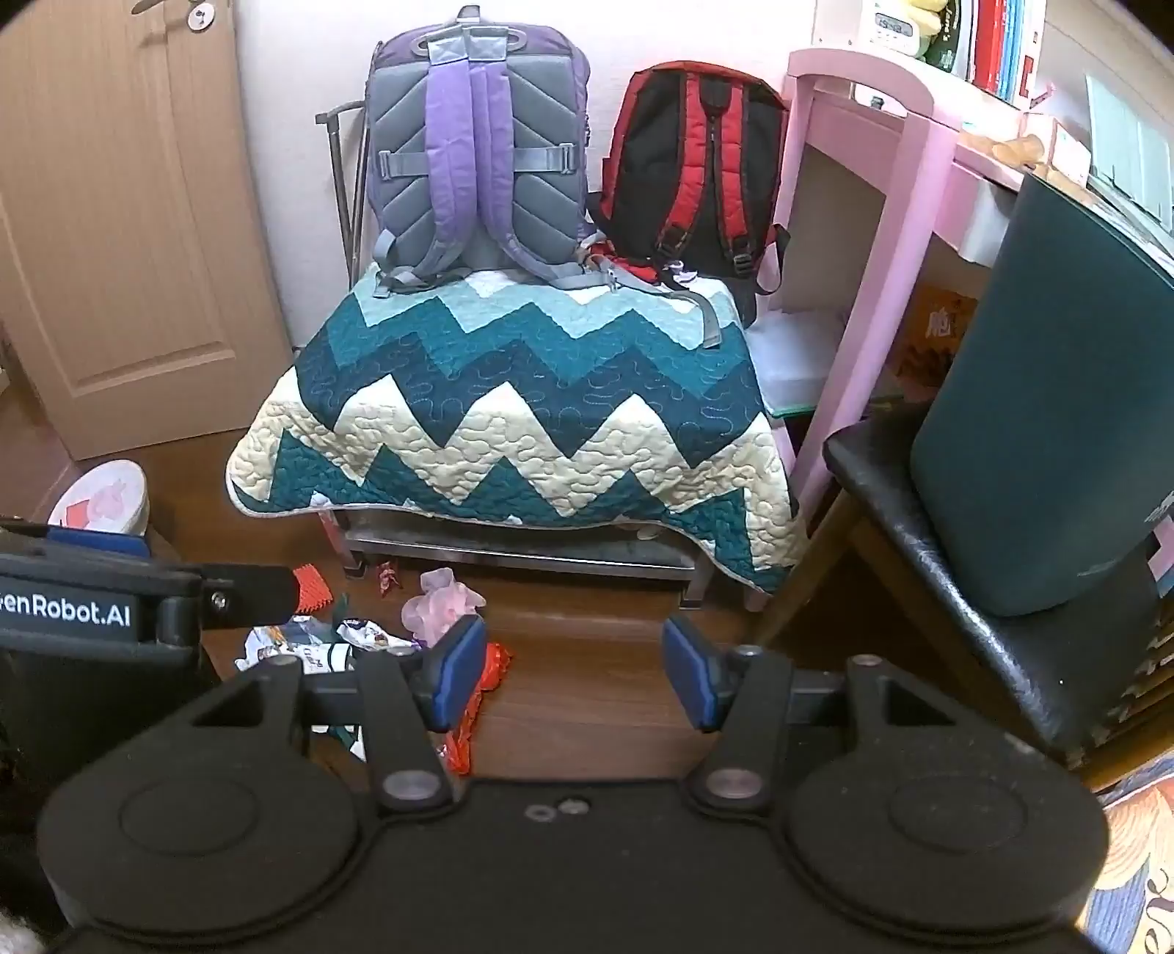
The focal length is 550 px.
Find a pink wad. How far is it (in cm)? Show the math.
Position in the image: (446, 601)
Edge pixels: (405, 627), (460, 583)
Size in the image = √((460 - 405)² + (627 - 583)²) = 70 px
Physical size ≈ 10.0 cm
Distance = focal length · physical size / size in the image = 550 · 10.0 / 70 = 78.6 cm
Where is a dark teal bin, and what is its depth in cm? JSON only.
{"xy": [1041, 465], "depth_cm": 26.8}
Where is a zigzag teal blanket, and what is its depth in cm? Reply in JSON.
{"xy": [491, 395], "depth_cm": 59.0}
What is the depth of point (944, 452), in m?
0.376
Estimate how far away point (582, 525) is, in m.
0.708
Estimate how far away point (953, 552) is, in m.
0.366
